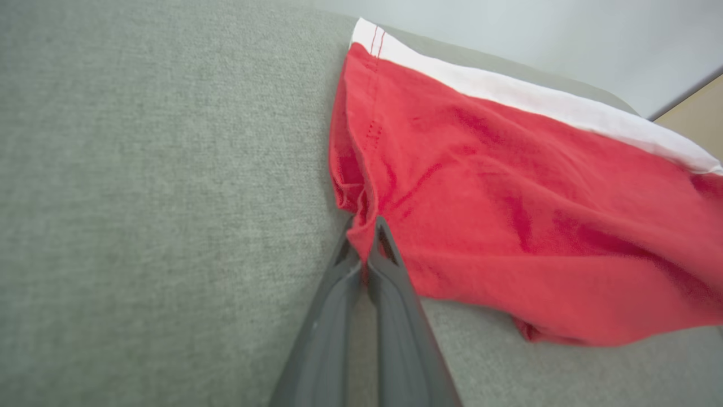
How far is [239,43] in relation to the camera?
0.421 feet

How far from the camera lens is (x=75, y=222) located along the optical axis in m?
0.069

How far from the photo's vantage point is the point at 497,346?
9.3 centimetres

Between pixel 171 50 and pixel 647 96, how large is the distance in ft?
4.152

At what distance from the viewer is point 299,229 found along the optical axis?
0.088 metres

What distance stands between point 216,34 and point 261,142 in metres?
0.069

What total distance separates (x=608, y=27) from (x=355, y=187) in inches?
29.83

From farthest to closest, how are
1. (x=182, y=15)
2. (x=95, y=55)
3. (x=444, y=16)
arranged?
(x=444, y=16) > (x=182, y=15) > (x=95, y=55)

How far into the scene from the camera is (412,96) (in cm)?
14.4

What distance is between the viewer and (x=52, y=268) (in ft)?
0.205

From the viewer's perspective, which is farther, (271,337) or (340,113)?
(340,113)

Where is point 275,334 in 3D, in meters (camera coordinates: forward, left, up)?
(0.072, 0.021, -0.037)

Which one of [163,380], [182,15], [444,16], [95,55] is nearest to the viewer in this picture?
[163,380]

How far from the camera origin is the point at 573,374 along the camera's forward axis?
0.100m

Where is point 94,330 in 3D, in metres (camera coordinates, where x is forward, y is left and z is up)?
(0.060, 0.060, -0.031)

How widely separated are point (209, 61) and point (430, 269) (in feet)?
0.401

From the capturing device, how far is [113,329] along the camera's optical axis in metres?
0.061

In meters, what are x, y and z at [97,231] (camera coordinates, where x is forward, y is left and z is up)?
(0.070, 0.068, -0.009)

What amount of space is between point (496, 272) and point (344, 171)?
68mm

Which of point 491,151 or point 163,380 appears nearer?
point 163,380

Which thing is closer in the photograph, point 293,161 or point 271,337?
point 271,337

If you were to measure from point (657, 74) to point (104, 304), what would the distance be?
120.8 centimetres

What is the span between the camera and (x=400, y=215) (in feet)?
0.343
